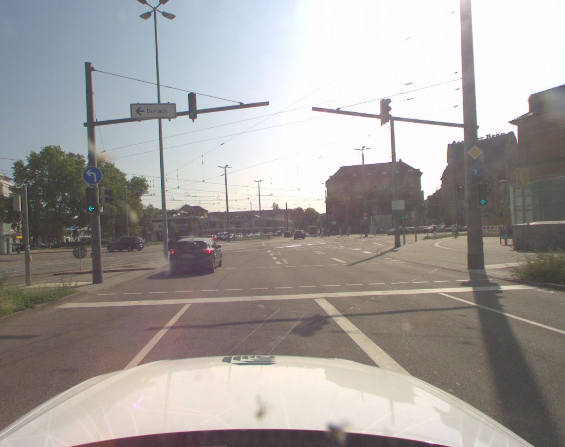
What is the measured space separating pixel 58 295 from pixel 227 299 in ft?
12.9

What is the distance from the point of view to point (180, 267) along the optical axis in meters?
11.7

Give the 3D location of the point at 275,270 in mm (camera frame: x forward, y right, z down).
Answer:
(13702, -397, 1947)

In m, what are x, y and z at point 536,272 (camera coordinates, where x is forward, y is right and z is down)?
(9.86, 6.92, 1.35)

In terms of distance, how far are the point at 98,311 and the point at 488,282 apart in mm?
10525

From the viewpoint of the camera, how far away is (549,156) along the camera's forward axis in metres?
32.2

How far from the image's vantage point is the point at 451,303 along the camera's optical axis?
23.7 feet

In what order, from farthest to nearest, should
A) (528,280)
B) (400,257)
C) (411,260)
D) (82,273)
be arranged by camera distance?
(400,257) > (411,260) > (82,273) > (528,280)

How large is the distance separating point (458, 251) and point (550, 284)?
11377 mm

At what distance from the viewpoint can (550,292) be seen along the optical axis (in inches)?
338

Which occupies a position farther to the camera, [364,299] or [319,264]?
[319,264]

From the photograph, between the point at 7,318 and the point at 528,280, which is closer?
the point at 7,318

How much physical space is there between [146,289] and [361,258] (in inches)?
507

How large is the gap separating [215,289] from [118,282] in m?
3.93

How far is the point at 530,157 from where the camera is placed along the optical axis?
33235 millimetres

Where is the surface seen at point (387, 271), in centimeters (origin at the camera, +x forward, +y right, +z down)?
(1285, 388, 183)

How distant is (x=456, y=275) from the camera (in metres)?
11.6

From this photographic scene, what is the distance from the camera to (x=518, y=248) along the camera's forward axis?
1891cm

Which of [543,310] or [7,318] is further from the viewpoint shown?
[543,310]

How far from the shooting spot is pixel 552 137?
32.0m

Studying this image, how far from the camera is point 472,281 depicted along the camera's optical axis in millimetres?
10286

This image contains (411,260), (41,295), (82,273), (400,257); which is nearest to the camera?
(41,295)

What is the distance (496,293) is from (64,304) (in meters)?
10.1
